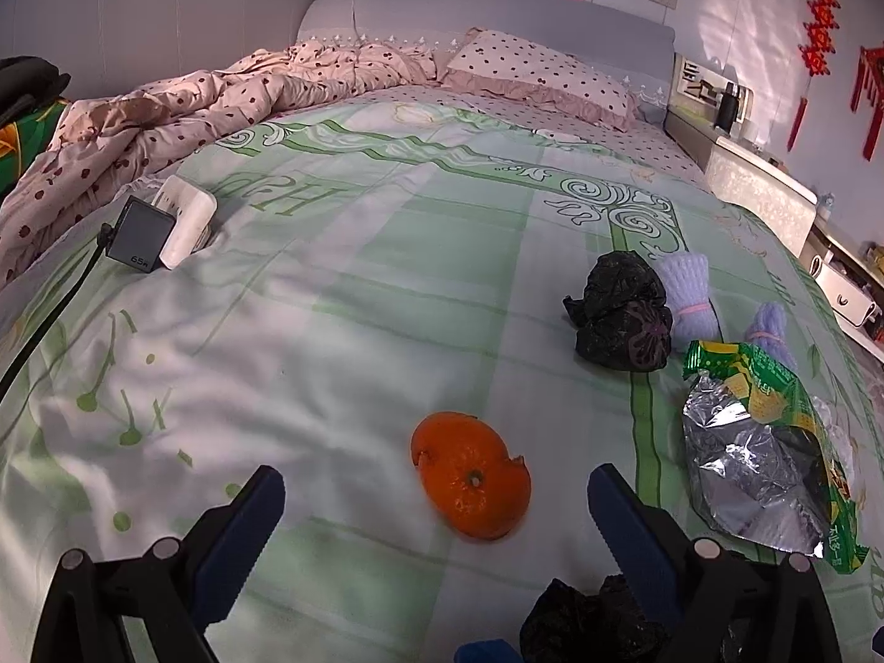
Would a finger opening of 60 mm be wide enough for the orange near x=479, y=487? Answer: yep
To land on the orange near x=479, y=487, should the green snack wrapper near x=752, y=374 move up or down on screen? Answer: down
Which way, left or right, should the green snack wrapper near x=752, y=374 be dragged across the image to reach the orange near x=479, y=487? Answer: left
